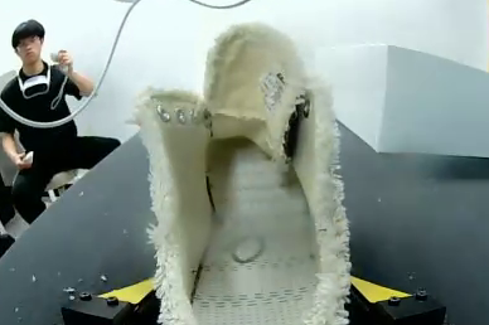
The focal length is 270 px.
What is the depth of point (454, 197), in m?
0.215
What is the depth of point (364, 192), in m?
0.229
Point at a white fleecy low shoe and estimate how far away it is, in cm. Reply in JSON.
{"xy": [250, 236], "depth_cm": 16.2}
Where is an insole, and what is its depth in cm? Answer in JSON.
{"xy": [256, 285], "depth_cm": 12.6}
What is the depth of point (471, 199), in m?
0.208
